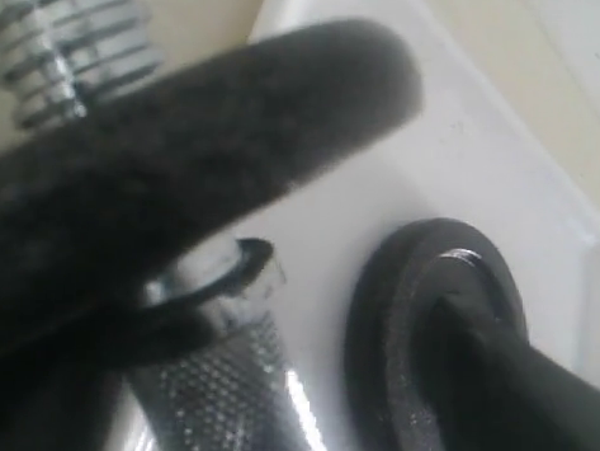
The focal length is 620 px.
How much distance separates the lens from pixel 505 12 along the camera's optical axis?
0.29 m

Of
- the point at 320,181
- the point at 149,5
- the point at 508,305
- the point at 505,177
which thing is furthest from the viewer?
the point at 505,177

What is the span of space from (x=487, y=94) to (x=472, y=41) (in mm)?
24

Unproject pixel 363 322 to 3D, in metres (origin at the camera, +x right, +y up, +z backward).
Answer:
(0.018, -0.027, -0.180)

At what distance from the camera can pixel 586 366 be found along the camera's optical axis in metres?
0.30

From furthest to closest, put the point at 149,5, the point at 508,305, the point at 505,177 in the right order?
the point at 505,177 > the point at 508,305 > the point at 149,5

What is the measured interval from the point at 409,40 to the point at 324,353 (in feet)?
0.40

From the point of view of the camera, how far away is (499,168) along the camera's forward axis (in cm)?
26.4

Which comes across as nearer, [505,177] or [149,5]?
[149,5]

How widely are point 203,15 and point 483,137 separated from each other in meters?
0.14

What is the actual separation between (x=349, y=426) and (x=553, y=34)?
0.787ft

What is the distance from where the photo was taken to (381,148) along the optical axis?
21.0 centimetres

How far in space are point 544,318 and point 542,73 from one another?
0.12 m

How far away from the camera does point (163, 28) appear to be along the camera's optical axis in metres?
0.16

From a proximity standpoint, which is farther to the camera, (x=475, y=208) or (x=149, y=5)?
(x=475, y=208)

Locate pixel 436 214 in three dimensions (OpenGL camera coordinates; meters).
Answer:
(0.050, 0.004, -0.228)

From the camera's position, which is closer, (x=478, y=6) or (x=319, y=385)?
(x=319, y=385)

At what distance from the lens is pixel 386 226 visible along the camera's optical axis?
8.12 inches

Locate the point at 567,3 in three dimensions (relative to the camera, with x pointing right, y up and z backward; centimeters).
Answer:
(13.0, 10.8, -30.3)

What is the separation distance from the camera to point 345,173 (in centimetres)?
19.6

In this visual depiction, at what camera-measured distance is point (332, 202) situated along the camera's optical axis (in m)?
0.19

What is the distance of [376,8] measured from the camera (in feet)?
0.71

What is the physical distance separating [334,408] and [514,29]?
0.672 ft
